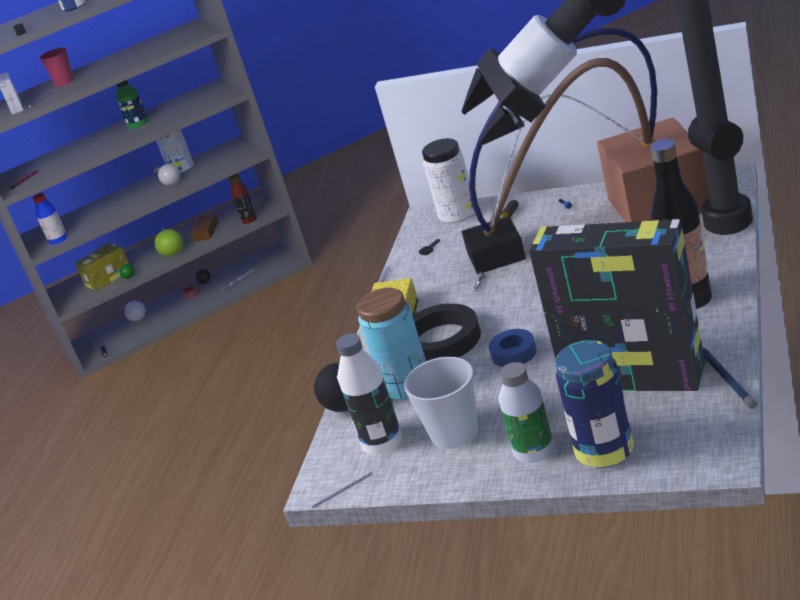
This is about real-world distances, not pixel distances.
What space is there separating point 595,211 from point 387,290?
467 mm

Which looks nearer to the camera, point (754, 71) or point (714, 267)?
point (714, 267)

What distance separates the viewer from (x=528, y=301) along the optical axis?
1814 millimetres

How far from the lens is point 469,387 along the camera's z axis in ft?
5.059

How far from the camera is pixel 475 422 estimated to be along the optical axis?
5.179 ft

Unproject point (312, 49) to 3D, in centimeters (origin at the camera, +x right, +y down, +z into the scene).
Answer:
(-27.6, -79.1, 406.5)

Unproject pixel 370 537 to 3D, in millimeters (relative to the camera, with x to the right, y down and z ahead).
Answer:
(-59, 474, 2570)

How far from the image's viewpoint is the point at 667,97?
78.24 inches

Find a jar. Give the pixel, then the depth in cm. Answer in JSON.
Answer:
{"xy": [448, 180], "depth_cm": 202.1}

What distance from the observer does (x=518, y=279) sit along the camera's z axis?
73.66 inches

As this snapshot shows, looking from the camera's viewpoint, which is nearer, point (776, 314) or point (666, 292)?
point (666, 292)

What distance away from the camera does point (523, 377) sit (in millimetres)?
1469

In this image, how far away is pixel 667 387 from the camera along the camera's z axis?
1559mm

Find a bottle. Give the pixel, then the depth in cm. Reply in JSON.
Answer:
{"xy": [367, 397], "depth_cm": 156.2}

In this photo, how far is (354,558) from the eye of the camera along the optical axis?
2.530 metres

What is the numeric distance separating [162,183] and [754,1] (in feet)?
7.149

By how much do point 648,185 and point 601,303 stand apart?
39.3 cm

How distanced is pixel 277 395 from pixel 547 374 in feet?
4.990
